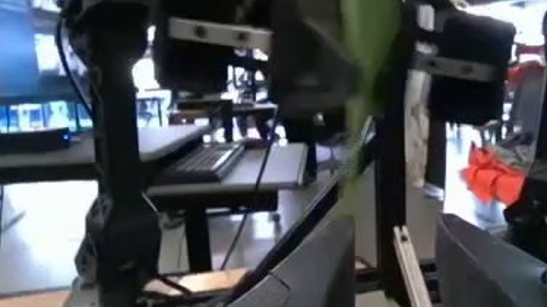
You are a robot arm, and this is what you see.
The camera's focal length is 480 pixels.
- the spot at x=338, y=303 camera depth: 0.078 m.
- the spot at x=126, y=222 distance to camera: 0.604 m.
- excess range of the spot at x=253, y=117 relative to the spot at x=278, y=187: 2.440 m.
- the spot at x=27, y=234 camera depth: 3.768 m.
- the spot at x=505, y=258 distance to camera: 0.074 m.
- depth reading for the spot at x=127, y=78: 0.576 m.
